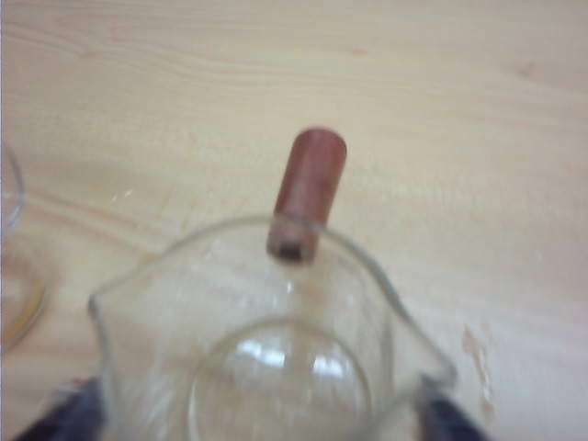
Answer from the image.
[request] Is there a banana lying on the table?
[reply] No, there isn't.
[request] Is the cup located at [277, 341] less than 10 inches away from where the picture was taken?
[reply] Yes
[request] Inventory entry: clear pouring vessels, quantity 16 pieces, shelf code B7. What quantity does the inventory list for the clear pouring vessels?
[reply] 16 pieces
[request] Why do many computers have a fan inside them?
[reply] The fan moves air through the computer to keep its parts from overheating.
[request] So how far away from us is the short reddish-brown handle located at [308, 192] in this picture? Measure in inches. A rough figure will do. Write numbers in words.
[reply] Five inches
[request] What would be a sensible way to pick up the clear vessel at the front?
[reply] Gently, without squeezing the rim.
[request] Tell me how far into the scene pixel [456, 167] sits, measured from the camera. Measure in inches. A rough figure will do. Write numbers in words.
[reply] Seven inches
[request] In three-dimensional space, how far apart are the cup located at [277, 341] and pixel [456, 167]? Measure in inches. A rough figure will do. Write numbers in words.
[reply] Four inches
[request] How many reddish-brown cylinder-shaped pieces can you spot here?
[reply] There is one reddish-brown cylinder-shaped piece.
